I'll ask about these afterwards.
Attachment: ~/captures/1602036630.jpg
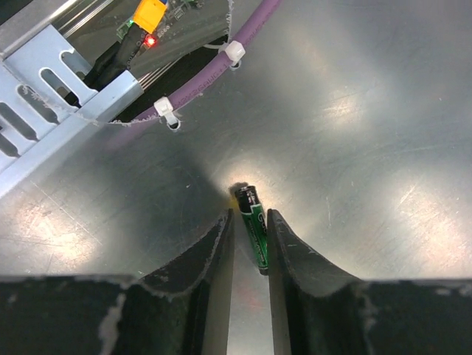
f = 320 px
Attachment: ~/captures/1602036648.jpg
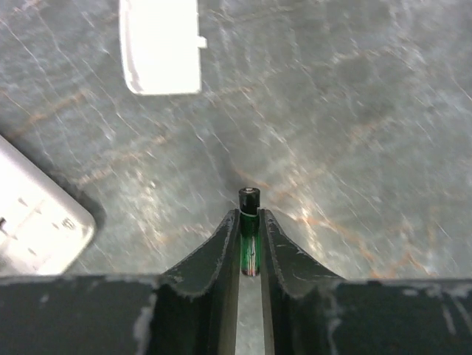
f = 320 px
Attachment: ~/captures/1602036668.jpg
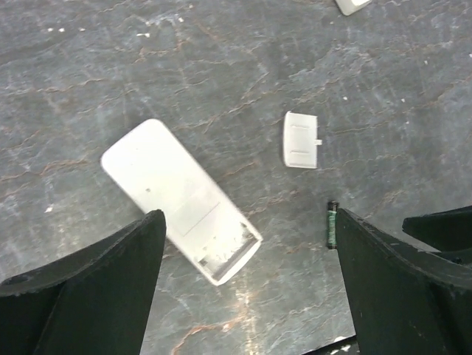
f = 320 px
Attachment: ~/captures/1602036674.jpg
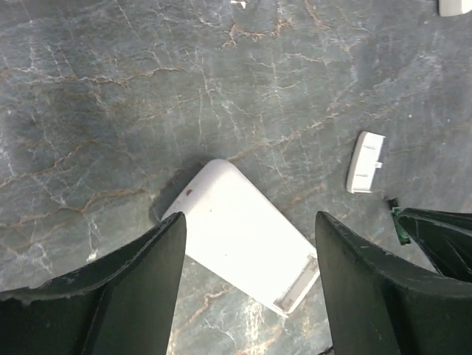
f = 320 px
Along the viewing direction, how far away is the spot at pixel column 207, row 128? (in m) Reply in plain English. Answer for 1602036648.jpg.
About 0.165 metres from the camera.
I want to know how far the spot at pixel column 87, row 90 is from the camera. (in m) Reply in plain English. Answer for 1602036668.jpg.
Estimated at 0.244 metres.
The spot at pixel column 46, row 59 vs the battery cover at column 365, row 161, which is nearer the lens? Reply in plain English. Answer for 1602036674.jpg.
Closer: the spot at pixel column 46, row 59
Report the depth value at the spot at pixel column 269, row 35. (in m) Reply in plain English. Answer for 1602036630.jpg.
Its depth is about 0.149 metres.
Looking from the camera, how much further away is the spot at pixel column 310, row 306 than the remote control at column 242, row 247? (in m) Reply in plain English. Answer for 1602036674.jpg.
The spot at pixel column 310, row 306 is 0.083 metres farther back.
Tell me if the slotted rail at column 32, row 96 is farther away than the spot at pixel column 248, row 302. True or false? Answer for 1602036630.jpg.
False.
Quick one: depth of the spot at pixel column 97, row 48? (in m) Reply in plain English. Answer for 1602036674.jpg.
0.141 metres or so.
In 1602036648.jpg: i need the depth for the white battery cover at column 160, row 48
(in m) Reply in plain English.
The white battery cover at column 160, row 48 sits about 0.159 metres away.
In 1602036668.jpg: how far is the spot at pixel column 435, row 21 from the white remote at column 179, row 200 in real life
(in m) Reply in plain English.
roughly 0.346 metres
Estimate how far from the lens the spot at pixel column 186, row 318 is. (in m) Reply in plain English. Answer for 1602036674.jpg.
About 0.206 metres.
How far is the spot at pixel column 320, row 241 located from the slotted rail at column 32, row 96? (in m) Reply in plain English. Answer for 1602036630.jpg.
My estimate is 0.145 metres.
